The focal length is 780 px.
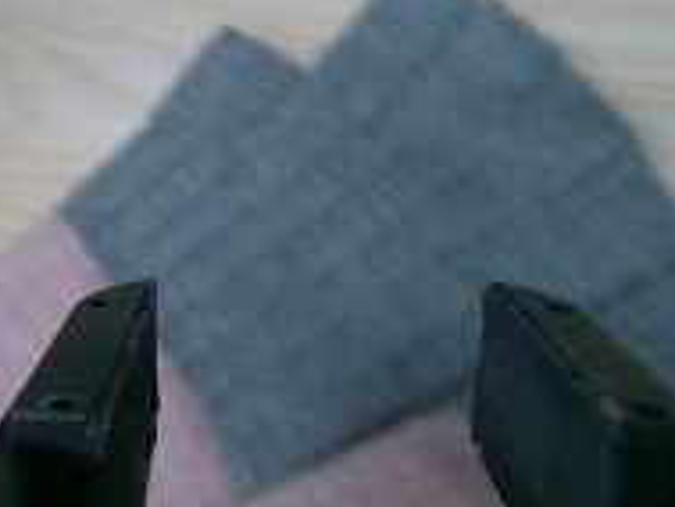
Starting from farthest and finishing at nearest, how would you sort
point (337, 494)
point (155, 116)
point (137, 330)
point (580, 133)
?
1. point (155, 116)
2. point (580, 133)
3. point (337, 494)
4. point (137, 330)

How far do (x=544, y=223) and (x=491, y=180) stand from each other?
0.56 inches

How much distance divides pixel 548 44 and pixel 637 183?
0.036 metres

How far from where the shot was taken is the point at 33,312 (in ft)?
0.553

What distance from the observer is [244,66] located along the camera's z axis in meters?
0.192

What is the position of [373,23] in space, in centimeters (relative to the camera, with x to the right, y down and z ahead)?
(0.8, -5.4, 18.8)

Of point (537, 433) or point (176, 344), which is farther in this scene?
point (176, 344)

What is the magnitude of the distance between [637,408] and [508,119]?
10.5cm

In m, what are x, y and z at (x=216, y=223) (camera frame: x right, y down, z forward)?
(-0.027, -0.007, 0.172)

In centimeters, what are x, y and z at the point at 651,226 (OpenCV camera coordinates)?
(5.9, -0.5, 15.5)

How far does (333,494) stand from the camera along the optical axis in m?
0.142

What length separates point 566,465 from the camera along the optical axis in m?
0.080

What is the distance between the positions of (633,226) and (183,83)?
109mm

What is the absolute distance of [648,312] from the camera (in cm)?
14.7

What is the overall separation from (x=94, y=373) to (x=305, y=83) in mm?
123

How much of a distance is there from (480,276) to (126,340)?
9.0 centimetres

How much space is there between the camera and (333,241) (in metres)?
0.165

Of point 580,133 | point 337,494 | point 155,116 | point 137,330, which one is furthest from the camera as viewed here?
point 155,116

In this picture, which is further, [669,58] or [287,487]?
[669,58]

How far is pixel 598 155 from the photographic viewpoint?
16.1 cm

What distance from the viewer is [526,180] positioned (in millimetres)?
163

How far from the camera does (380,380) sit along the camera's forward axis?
0.151 metres

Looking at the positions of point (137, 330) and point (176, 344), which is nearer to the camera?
point (137, 330)
